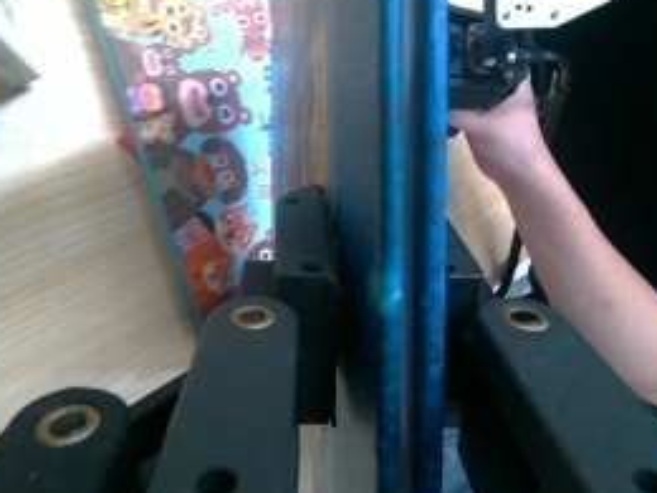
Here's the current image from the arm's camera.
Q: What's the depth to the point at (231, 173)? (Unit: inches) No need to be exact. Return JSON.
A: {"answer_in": 14}
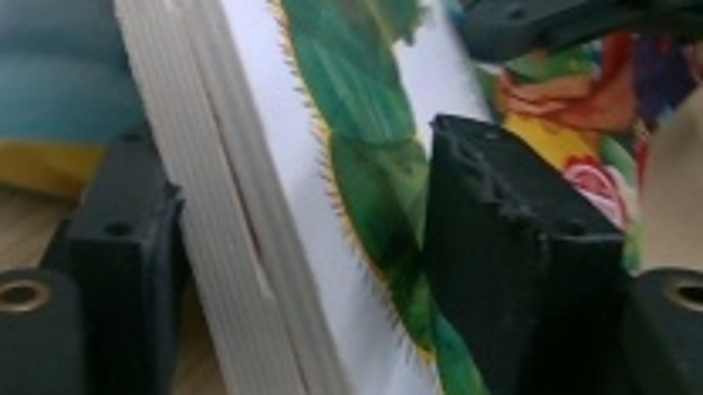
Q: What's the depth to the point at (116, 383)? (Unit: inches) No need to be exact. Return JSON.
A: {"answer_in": 3}
